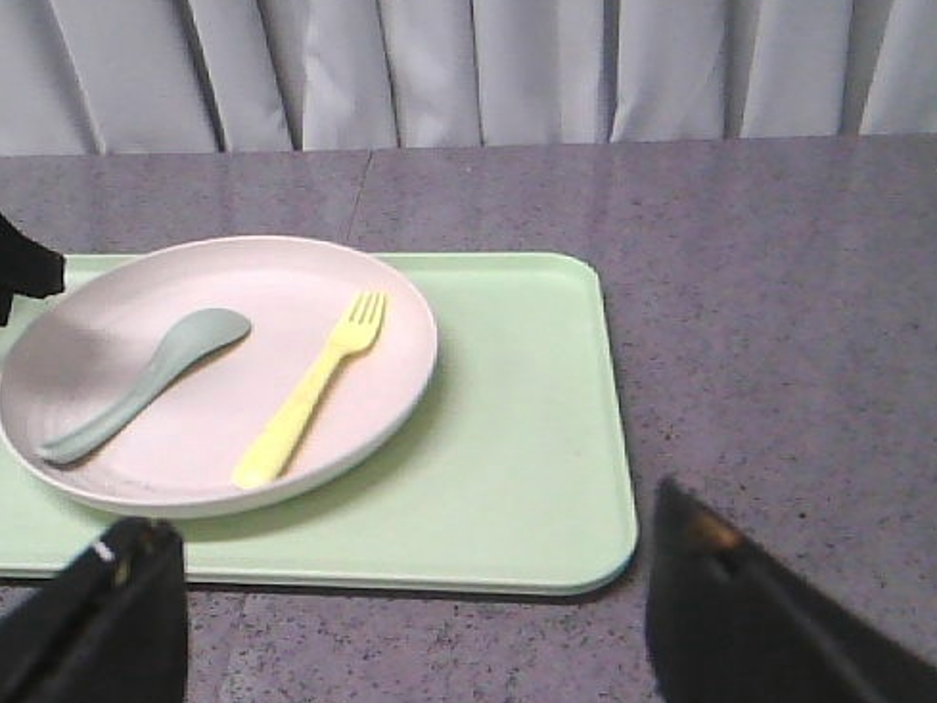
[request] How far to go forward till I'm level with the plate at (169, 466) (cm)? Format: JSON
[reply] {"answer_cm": 30.5}
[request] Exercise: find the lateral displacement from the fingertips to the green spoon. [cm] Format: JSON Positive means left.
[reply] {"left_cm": 11.3}
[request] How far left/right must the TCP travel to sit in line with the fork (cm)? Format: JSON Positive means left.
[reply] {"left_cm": 2.6}
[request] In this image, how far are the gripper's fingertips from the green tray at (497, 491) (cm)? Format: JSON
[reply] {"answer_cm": 32.3}
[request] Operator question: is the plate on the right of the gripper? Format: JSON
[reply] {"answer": false}
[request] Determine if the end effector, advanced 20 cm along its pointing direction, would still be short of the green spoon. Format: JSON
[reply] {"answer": true}
